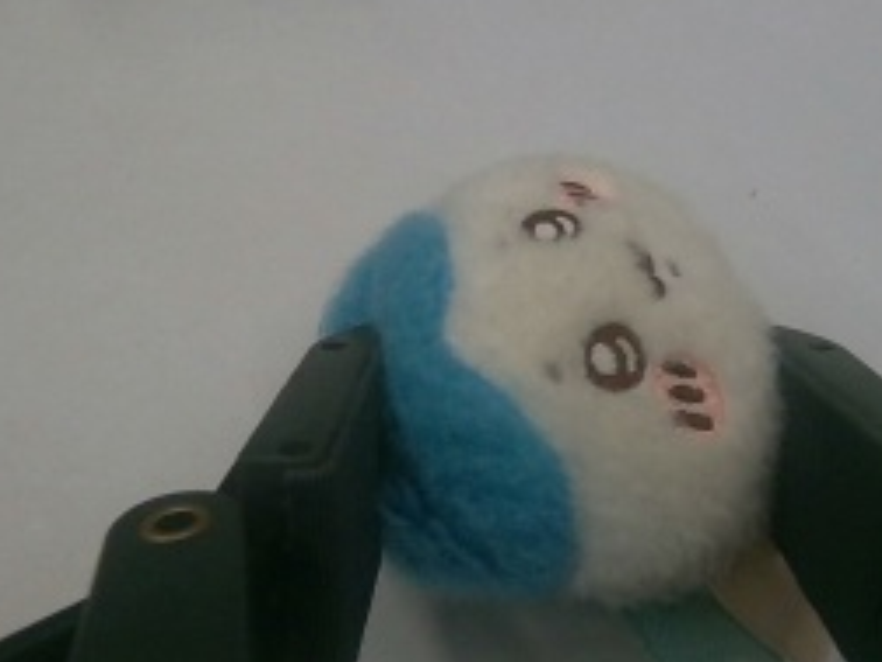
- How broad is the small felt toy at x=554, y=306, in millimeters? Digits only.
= 42
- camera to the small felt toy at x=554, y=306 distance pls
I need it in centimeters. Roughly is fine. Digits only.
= 7
